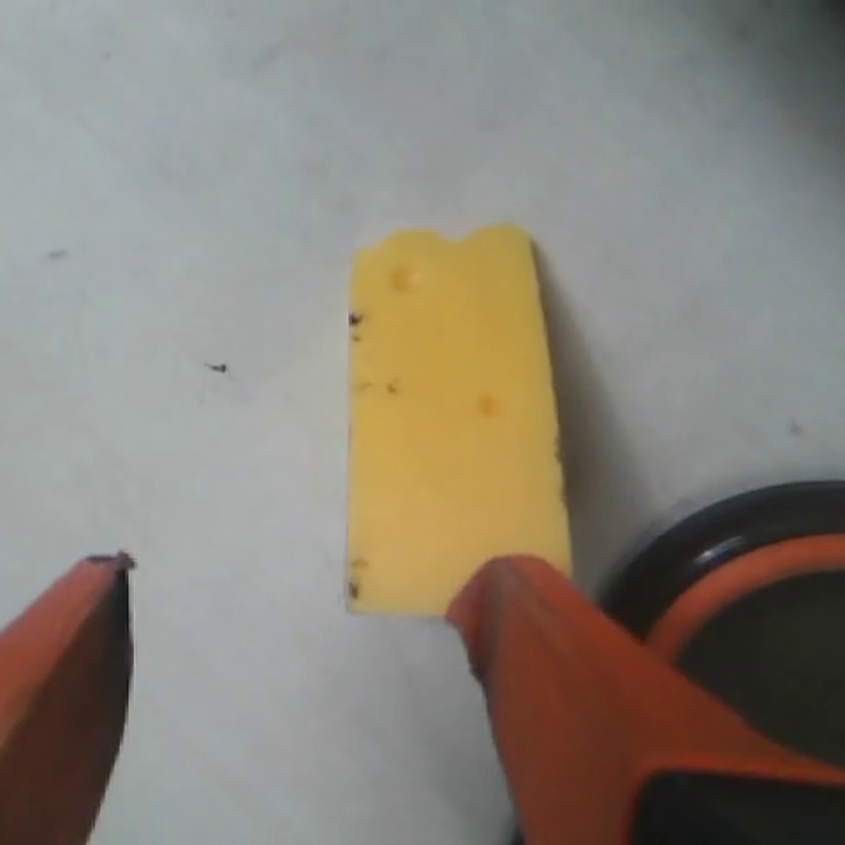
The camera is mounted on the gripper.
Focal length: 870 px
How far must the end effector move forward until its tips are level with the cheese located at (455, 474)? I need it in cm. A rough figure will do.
about 2 centimetres
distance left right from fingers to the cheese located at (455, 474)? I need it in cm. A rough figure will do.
2 centimetres to the right
